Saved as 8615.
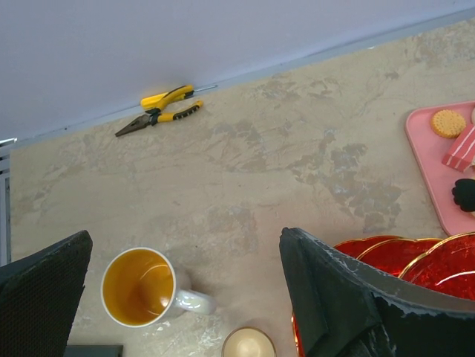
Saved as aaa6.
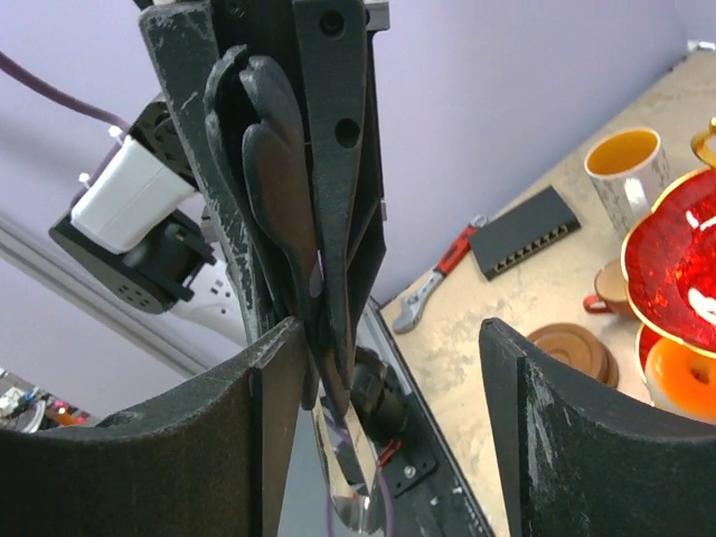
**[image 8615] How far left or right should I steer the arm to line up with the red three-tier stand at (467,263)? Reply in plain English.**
My estimate is 19.4cm to the right.

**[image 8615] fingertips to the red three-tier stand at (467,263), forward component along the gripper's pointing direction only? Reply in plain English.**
I'd say 2.7cm.

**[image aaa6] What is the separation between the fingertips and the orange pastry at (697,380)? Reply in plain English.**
27.9cm away.

